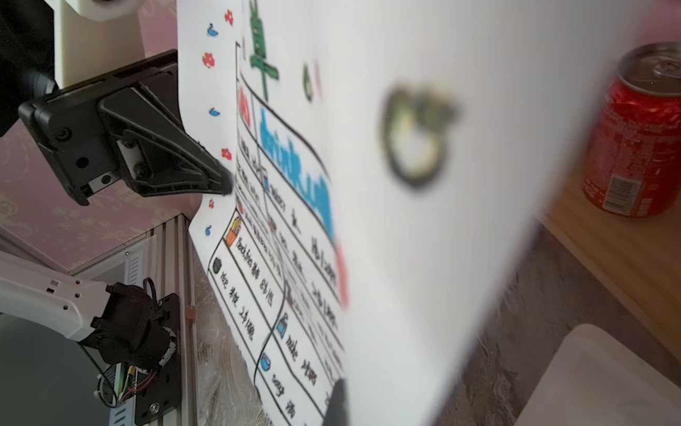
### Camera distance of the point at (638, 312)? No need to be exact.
25 centimetres.

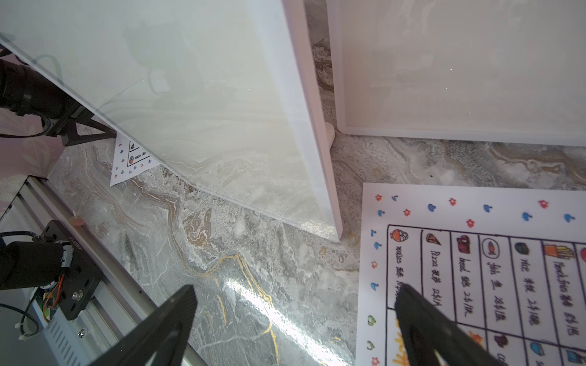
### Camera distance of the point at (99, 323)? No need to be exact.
30 centimetres.

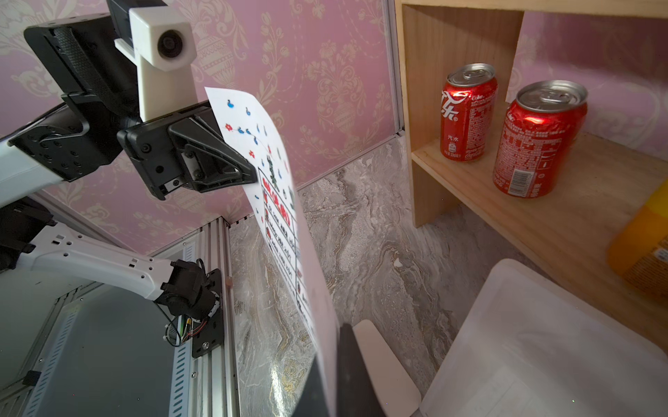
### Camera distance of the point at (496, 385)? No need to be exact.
22 centimetres.

